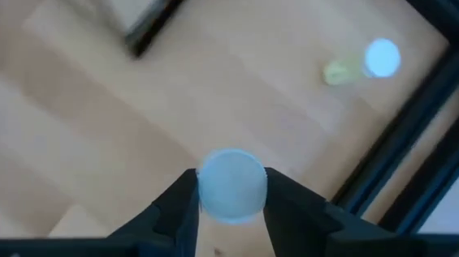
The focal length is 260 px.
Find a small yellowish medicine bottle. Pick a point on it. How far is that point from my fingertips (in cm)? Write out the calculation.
Where the fingertips would meet: at (227, 179), depth ~ 10.9 cm
Small yellowish medicine bottle: at (380, 59), depth ~ 18.3 cm
Forward = object depth - fingertip depth = 18.3 - 10.9 = 7.4 cm
Right of the fingertips ~ 11.5 cm
Down from the fingertips ~ -7.1 cm
Distance = sqrt(forward**2 + right**2 + down**2) = sqrt(7.4**2 + 11.5**2 + (-7.1)**2) = 15.4 cm
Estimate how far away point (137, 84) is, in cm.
22.6
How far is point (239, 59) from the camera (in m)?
0.23
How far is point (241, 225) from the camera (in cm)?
24.0
